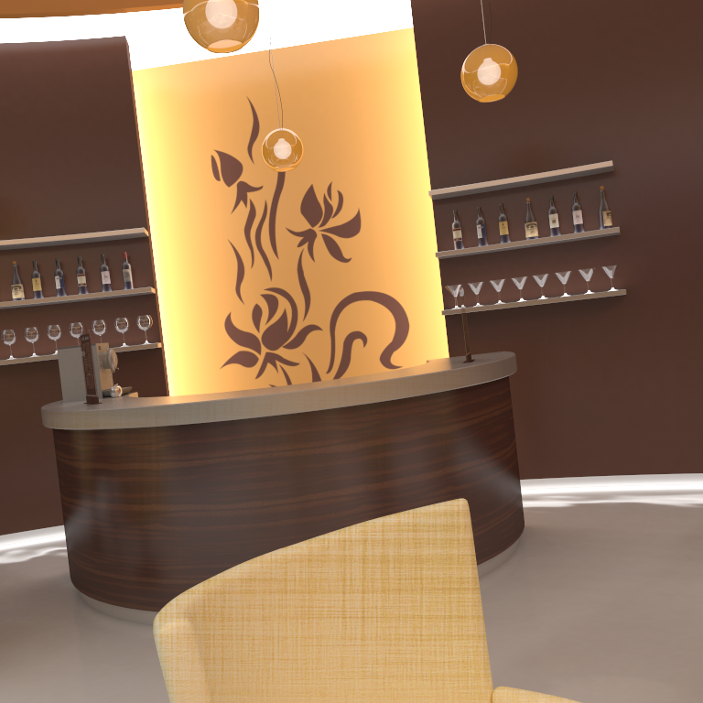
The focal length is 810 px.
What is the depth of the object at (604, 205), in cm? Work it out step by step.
Opposite edges: (602, 185), (606, 228)
Actual size ≈ 29.5 cm
Apparent size = sqrt((606 - 602)^2 + (228 - 185)^2) = 43 px
Distance = focal length * actual size / apparent size = 810 * 29.5 / 43 = 555.7 cm
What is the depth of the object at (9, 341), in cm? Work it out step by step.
Opposite edges: (7, 329), (11, 359)
Actual size ≈ 22.7 cm
Apparent size = sqrt((11 - 7)^2 + (359 - 329)^2) = 30 px
Distance = focal length * actual size / apparent size = 810 * 22.7 / 30 = 612.9 cm
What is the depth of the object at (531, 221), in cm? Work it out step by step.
Opposite edges: (527, 197), (532, 239)
Actual size ≈ 29.6 cm
Apparent size = sqrt((532 - 527)^2 + (239 - 197)^2) = 42 px
Distance = focal length * actual size / apparent size = 810 * 29.6 / 42 = 570.9 cm
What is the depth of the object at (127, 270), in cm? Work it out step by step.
Opposite edges: (125, 252), (129, 289)
Actual size ≈ 28.7 cm
Apparent size = sqrt((129 - 125)^2 + (289 - 252)^2) = 37 px
Distance = focal length * actual size / apparent size = 810 * 28.7 / 37 = 628.3 cm
